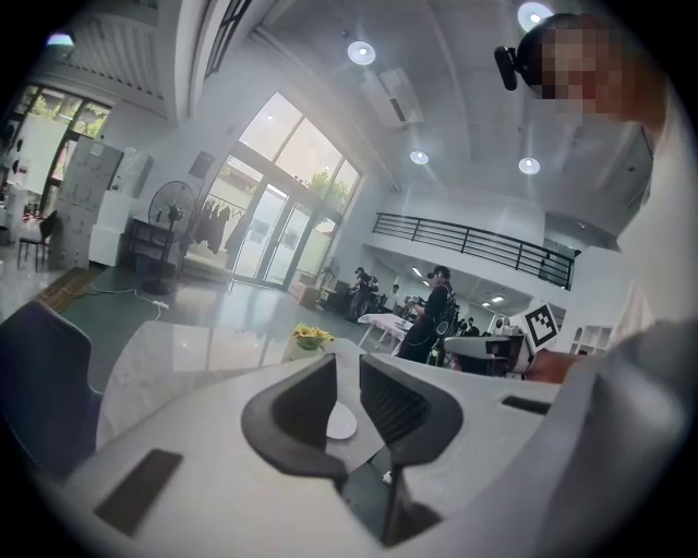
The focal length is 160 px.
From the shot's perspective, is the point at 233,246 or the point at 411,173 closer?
the point at 233,246

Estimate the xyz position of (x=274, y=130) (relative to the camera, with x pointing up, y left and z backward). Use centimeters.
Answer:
(312.0, 154.6, -272.4)

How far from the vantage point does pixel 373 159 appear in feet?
15.43

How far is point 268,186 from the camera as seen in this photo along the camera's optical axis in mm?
3219

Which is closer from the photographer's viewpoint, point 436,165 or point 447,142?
point 447,142

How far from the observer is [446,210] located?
4386 millimetres

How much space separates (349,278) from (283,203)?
3.24 meters

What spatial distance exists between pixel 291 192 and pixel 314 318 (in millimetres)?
3049

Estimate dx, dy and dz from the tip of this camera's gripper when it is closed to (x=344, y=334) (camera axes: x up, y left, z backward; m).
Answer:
(-1.215, 0.033, -3.148)

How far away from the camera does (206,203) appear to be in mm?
2180

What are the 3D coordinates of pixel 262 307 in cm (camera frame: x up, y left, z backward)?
(-64.4, 151.9, -277.8)

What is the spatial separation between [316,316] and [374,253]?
3711 millimetres

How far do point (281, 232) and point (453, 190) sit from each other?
533.5cm

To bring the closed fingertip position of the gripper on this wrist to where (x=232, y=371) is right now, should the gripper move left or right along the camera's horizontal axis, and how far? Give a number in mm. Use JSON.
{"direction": "left", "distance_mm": 385}

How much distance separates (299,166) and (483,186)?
5.28 metres

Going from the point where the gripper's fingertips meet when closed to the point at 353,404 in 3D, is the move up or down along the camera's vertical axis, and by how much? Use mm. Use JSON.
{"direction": "down", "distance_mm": 444}

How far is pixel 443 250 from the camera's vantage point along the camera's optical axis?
4171 millimetres

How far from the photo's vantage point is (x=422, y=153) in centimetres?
370.5

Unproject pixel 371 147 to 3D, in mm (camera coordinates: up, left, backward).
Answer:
(3548, -738, -3937)

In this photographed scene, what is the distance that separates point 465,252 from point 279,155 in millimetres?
5226

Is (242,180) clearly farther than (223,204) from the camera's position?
Yes

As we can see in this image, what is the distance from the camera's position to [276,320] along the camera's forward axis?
2549 mm

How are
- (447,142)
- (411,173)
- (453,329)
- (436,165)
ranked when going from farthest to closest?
(411,173), (436,165), (447,142), (453,329)

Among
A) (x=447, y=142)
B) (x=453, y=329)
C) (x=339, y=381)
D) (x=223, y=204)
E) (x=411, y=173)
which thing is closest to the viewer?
(x=339, y=381)

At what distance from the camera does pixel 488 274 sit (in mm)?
3319

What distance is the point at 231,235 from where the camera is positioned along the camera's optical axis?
292.4 cm

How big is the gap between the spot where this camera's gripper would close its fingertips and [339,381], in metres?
0.67
